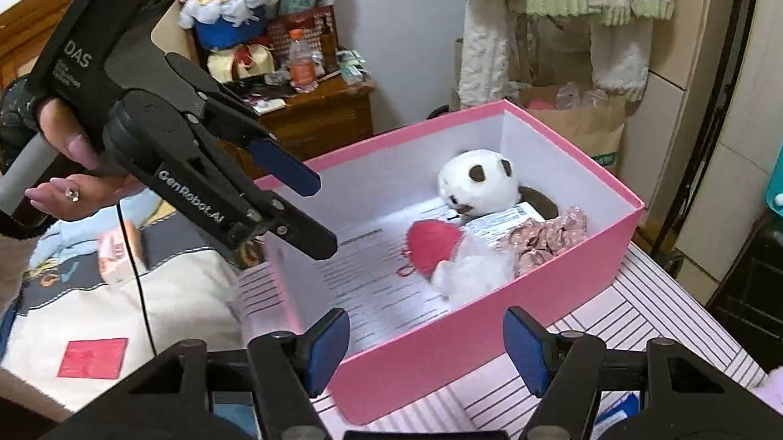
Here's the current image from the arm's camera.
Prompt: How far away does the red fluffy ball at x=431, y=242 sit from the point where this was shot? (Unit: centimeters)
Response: 38.1cm

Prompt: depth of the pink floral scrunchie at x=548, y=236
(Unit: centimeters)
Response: 37.2cm

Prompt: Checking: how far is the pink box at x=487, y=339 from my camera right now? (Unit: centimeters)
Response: 29.6cm

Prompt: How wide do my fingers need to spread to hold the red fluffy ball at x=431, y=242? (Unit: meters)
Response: 0.053m

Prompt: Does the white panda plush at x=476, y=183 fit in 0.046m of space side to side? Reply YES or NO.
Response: NO

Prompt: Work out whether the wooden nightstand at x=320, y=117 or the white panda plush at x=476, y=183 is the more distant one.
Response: the wooden nightstand

